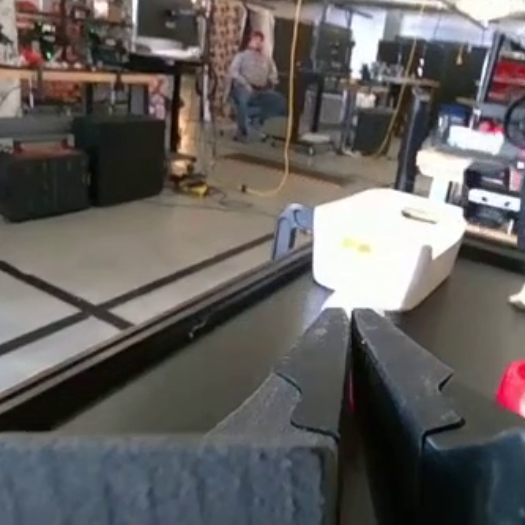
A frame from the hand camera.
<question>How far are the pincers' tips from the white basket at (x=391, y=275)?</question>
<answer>Roughly 44.0 cm.</answer>
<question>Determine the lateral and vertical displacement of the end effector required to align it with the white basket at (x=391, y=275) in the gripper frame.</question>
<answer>Right: 7.9 cm / down: 15.9 cm.</answer>
